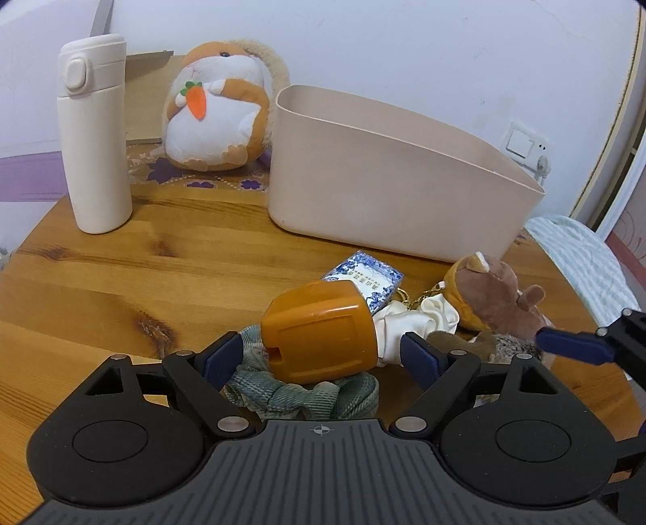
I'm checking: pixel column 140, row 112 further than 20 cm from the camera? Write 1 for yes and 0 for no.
1

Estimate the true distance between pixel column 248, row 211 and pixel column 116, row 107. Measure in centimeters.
Approx. 17.5 cm.

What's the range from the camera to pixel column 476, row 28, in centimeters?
Approx. 36.6 cm.

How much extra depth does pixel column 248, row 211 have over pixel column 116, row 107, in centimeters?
Approx. 13.0 cm.

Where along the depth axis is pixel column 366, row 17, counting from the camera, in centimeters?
Approx. 36.2 cm.

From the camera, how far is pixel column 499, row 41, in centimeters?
Approx. 37.8 cm.

